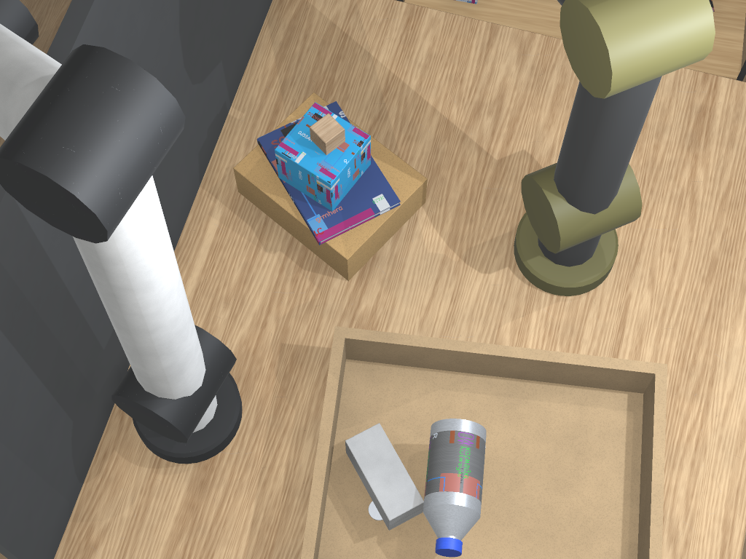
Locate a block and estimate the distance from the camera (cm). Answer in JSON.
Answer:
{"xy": [384, 476], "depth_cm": 145.3}

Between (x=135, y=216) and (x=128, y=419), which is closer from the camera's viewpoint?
(x=135, y=216)

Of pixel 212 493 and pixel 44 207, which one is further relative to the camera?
pixel 212 493

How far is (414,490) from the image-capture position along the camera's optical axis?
144.6cm

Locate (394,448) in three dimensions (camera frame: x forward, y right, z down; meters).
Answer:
(1.520, 0.026, 0.206)

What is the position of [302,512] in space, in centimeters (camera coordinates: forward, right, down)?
(149.2, -8.4, 27.8)

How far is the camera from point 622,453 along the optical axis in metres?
1.518

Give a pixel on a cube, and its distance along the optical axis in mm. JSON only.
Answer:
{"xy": [327, 134], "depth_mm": 1501}

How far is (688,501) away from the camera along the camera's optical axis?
1.496m

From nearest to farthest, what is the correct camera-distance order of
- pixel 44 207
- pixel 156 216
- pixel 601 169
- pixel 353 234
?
pixel 44 207
pixel 156 216
pixel 601 169
pixel 353 234

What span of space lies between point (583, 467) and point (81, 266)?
2.111 feet

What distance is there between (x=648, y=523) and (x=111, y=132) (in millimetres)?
826

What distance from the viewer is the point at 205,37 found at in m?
1.526

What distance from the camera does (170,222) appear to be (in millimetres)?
1584

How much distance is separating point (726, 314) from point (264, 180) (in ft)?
2.020

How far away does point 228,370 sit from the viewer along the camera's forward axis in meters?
1.432

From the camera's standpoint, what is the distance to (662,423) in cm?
145.8

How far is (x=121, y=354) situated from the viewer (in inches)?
59.95

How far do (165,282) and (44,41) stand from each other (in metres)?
1.597
